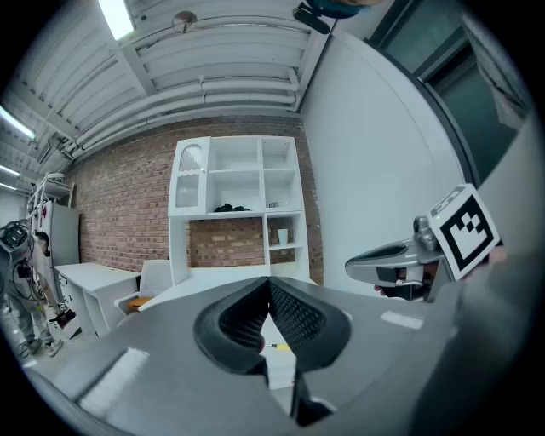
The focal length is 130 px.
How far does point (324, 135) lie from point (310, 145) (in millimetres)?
294

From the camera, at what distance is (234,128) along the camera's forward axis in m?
1.314

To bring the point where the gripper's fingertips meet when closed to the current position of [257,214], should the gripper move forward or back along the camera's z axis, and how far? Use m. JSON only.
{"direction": "forward", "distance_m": 0.823}

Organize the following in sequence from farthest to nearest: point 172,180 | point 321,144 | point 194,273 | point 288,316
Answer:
point 321,144
point 194,273
point 172,180
point 288,316

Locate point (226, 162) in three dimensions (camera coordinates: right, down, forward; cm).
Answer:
(-43.5, -53.3, 115.8)

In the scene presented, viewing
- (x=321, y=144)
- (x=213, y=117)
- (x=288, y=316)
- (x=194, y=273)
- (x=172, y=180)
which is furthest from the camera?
(x=213, y=117)

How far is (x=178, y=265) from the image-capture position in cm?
83.6

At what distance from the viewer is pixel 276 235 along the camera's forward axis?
1.208m

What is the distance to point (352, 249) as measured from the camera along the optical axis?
0.869 meters

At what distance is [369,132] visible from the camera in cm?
62.4

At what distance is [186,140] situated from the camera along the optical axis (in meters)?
0.876

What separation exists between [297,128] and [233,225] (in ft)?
4.705

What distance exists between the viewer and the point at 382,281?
0.117 metres

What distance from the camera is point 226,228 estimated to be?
3.777 feet

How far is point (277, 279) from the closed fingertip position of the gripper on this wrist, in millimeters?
10

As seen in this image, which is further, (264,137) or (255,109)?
(255,109)

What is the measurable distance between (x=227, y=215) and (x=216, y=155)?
65.5cm

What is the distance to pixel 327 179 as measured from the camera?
3.747 feet

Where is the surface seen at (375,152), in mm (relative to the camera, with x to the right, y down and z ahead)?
(640, -398, 621)

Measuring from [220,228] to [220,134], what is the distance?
3.505 feet

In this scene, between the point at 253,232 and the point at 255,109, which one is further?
the point at 255,109

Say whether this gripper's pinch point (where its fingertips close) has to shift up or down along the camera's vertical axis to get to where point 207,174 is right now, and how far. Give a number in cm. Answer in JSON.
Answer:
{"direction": "up", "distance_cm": 37.4}

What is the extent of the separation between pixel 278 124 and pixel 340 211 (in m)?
1.284

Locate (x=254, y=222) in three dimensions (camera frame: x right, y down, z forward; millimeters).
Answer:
(-165, 54, 1197)

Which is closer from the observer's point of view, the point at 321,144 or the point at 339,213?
the point at 339,213

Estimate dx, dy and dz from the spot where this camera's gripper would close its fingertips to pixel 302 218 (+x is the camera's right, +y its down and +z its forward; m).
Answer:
(0.224, -0.042, 0.836)

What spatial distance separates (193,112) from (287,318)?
194.4 centimetres
